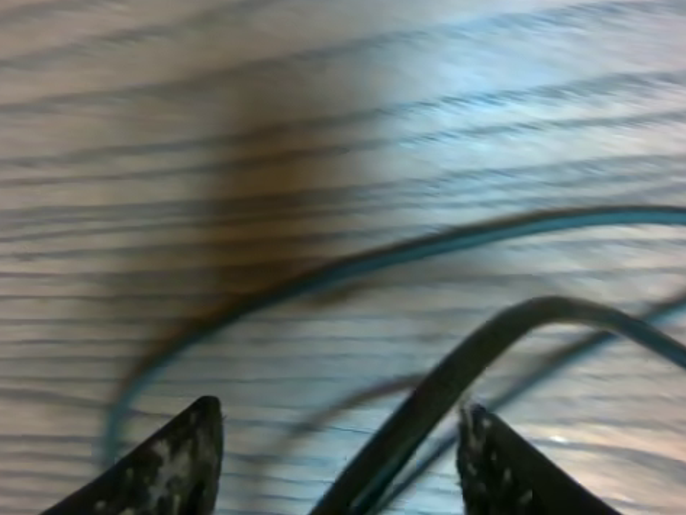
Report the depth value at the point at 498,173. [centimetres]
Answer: I'd estimate 10.7 cm.
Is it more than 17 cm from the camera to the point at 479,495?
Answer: no
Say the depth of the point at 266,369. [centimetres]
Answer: Approximately 11.7 cm.
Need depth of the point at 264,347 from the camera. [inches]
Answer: 4.6 in, roughly.
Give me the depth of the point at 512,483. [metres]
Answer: Close to 0.066 m.
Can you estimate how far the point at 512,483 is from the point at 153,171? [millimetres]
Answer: It comes to 94 mm.
